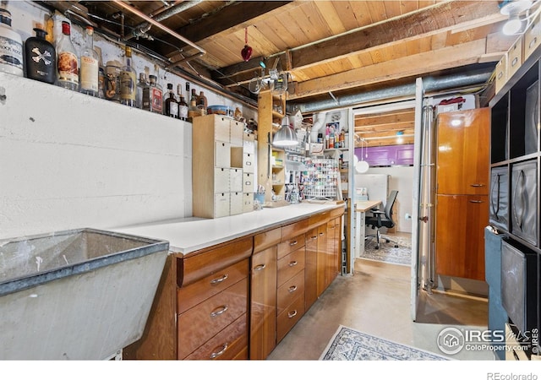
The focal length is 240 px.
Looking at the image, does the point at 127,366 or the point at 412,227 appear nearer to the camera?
the point at 127,366

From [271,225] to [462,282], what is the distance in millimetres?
2718

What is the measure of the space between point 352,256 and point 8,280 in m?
3.28

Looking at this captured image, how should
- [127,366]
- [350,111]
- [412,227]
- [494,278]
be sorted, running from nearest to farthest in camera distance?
[127,366]
[494,278]
[412,227]
[350,111]

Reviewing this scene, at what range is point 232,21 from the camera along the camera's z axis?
168 cm

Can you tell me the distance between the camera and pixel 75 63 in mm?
1283

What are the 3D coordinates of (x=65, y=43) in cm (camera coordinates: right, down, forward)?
(-109, -78, 127)

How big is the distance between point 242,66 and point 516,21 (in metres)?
2.02

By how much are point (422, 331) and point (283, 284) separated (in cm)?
128

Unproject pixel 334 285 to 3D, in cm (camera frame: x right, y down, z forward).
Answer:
(79, 117, 295)

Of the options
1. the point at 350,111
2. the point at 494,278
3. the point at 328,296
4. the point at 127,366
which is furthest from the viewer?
the point at 350,111

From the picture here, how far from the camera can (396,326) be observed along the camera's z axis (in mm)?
2080

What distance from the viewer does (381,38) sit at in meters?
1.94

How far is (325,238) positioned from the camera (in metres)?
2.61

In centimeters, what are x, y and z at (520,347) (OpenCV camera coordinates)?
(128, 81, 122)

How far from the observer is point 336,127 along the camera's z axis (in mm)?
3586

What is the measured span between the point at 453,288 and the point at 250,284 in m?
2.80

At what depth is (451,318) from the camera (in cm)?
226

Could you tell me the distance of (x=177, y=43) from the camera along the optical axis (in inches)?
74.7

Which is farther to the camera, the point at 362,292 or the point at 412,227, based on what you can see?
the point at 362,292

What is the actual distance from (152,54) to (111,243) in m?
1.40

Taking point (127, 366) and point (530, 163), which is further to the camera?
point (530, 163)

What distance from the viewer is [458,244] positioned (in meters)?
2.72
